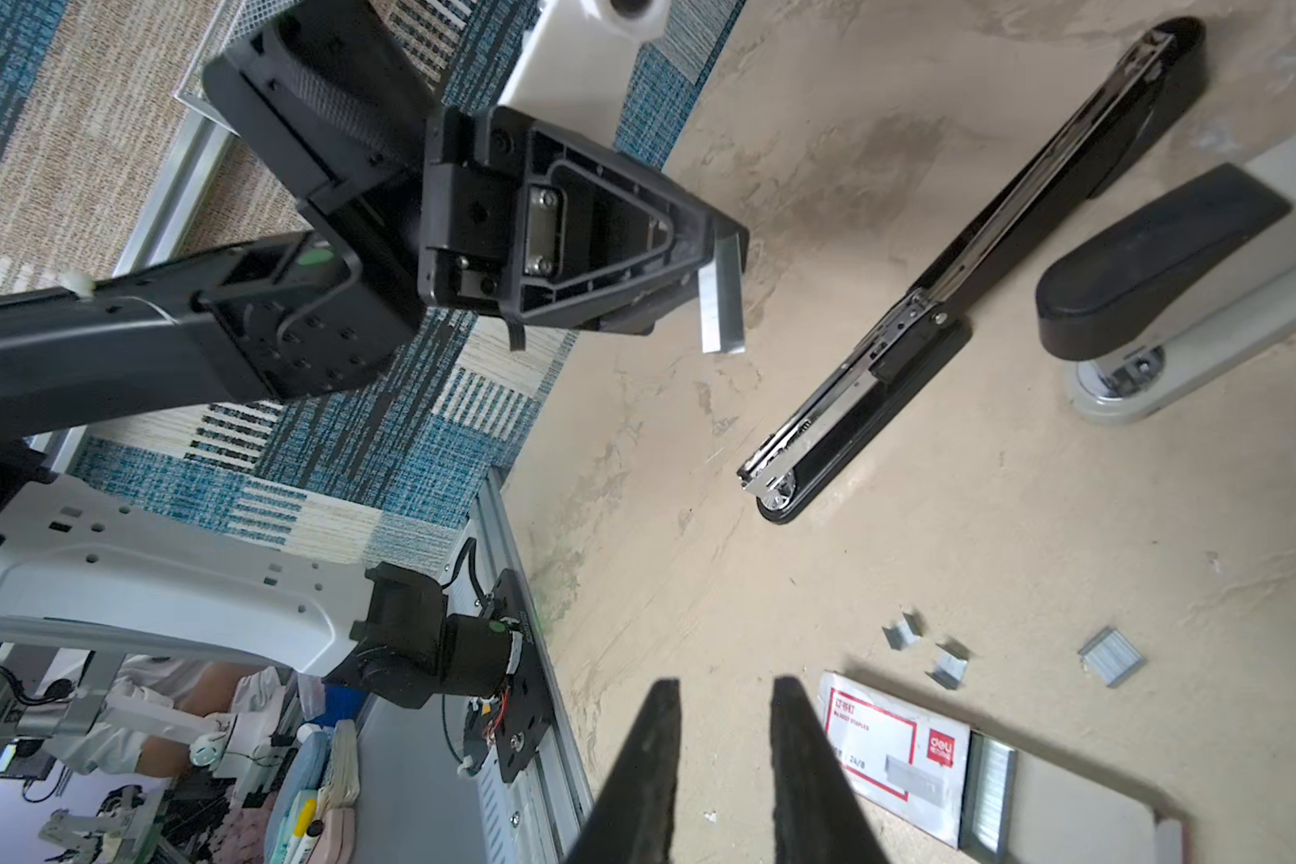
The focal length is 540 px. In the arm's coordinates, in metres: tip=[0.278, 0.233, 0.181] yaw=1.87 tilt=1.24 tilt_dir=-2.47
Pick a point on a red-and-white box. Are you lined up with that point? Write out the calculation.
Red-and-white box: at (900, 750)
Going straight down, the gripper lands at: (1053, 758)
Offset right in the image: about -0.053 m
Offset up in the image: about 0.005 m
Image right, in the arm's axes = (cos(yaw), sin(yaw)) = (cos(1.87), sin(1.87)) = (-0.295, 0.956)
Image up, in the arm's axes = (-sin(yaw), cos(yaw)) = (-0.956, -0.295)
Move = offset right * image right + offset up * image up = -0.053 * (-0.295, 0.956) + 0.005 * (-0.956, -0.295) = (0.011, -0.052) m
Goal = tip + move = (0.278, 0.233) + (0.011, -0.052) = (0.289, 0.181) m
Length of the move = sqrt(0.011^2 + (-0.052)^2) = 0.053 m
Lined up (within 0.02 m)? 0.053 >= 0.02, so no
